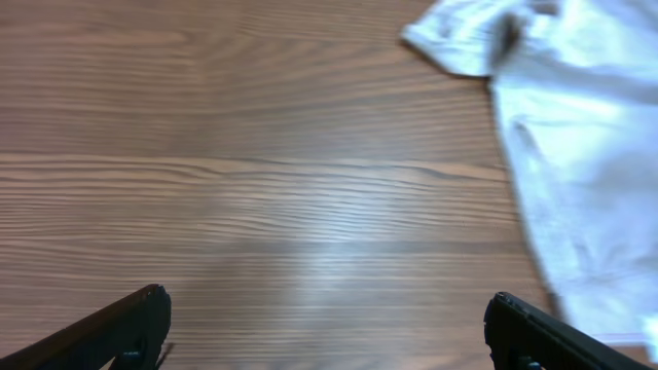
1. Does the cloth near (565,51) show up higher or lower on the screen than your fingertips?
Higher.
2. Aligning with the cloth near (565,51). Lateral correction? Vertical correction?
Right: 25.6 centimetres, then up: 4.5 centimetres.
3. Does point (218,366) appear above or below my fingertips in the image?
Below.
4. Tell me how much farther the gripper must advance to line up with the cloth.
31.6 centimetres.
